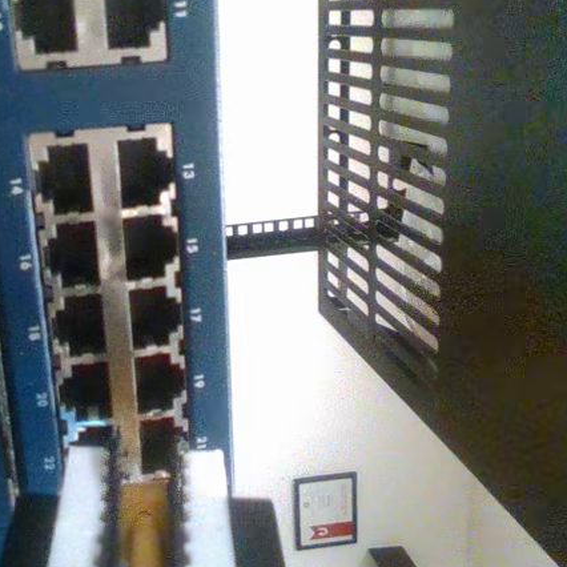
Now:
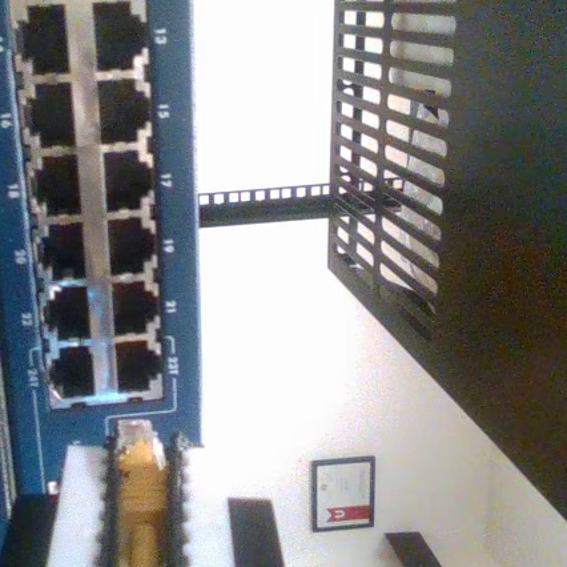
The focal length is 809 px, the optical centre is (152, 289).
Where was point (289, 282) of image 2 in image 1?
[266, 302]
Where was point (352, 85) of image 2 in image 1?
[338, 132]
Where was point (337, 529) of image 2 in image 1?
[321, 546]
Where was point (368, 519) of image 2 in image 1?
[351, 535]
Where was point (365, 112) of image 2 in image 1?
[353, 161]
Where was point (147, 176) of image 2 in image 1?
[175, 311]
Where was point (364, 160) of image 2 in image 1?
[353, 207]
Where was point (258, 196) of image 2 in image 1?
[243, 230]
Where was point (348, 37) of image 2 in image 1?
[332, 85]
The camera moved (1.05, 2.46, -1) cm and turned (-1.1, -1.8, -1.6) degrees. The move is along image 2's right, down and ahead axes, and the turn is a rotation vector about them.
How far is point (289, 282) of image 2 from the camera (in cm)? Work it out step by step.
Same point in image 1: (266, 302)
Lens distortion: small
Without the rotation = (266, 302) rotated by (1.1, 1.8, 1.6) degrees = (292, 290)
Parallax in y = 290 - 282 = 8 px, too small to triangulate
Estimated depth ≈ 285.5 cm
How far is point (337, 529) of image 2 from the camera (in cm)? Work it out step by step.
Same point in image 1: (321, 546)
Lens distortion: small
Without the rotation = (321, 546) rotated by (1.1, 1.8, 1.6) degrees = (340, 536)
Parallax in y = 536 - 529 = 7 px, too small to triangulate
Estimated depth ≈ 339.8 cm
